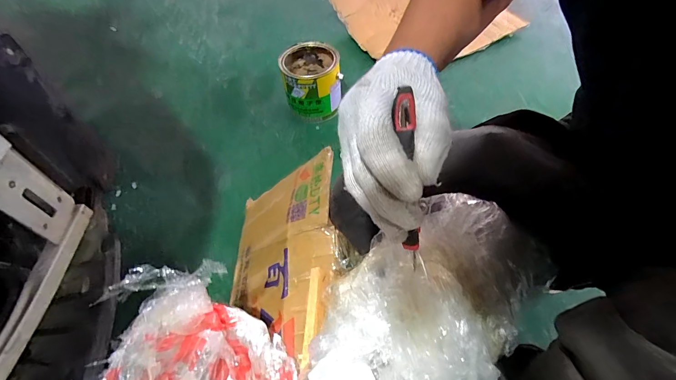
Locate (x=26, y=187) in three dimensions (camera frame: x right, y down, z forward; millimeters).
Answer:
(-379, -3, 410)

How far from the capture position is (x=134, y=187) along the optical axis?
860 millimetres

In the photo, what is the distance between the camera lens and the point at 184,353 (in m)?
0.460

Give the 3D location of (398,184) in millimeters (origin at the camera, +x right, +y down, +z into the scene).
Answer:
(41, -4, 229)

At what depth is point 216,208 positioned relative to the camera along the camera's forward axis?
0.873 m

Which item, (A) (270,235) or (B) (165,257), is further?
(B) (165,257)

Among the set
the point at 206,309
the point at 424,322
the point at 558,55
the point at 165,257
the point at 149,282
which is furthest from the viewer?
the point at 558,55

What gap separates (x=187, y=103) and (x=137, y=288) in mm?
838

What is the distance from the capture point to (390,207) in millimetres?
247

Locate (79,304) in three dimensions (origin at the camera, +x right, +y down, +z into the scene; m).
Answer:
(-0.410, 0.182, 0.536)

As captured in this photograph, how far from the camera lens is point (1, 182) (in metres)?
0.380

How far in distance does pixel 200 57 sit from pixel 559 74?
3.826ft

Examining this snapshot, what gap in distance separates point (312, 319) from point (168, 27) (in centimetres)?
122.4

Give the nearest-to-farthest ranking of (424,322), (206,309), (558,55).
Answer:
1. (424,322)
2. (206,309)
3. (558,55)

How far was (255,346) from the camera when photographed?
461mm

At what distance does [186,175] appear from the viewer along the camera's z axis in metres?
0.927

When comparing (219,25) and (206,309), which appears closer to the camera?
(206,309)

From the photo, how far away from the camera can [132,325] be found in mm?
396

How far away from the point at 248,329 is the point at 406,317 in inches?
10.45

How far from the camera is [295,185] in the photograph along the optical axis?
0.613 meters

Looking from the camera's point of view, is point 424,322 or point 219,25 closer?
point 424,322

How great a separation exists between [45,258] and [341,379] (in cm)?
40.7

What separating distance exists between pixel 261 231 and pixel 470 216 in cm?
41.4
